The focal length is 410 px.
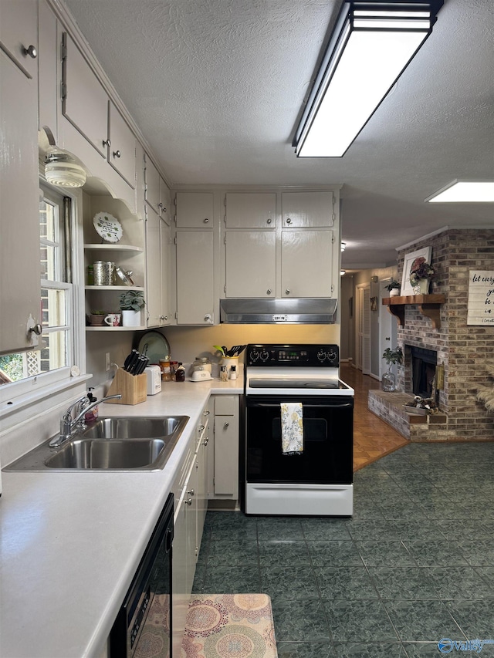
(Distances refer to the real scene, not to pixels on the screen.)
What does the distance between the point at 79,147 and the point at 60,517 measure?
1214mm

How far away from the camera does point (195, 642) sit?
5.98ft

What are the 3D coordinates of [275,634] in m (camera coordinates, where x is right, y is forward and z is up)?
(0.13, 1.86, -1.37)

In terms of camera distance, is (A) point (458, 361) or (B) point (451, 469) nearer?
(B) point (451, 469)

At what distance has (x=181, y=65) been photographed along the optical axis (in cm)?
167

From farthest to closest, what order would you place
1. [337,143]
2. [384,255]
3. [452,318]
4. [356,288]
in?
[356,288]
[384,255]
[452,318]
[337,143]

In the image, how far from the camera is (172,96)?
190cm

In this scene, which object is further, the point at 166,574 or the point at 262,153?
the point at 262,153

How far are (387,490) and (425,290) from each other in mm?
2641

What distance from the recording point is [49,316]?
6.55ft

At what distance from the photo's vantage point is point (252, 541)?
2.62m

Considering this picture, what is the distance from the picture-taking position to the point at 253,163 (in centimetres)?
278

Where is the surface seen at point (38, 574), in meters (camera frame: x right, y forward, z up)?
(-0.44, 0.87, -0.52)

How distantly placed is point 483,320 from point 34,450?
15.6 feet

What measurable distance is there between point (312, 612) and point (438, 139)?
2597 millimetres

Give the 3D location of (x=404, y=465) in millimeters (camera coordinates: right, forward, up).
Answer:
(1506, 3951, -1304)

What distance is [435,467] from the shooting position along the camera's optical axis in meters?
3.90

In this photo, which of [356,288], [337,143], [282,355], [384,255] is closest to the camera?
[337,143]

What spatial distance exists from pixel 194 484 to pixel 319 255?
200cm

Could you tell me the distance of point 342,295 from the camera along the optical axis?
35.0 ft

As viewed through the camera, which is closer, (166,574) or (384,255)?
(166,574)

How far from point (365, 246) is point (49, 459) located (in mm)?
5454

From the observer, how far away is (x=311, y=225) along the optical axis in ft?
10.8
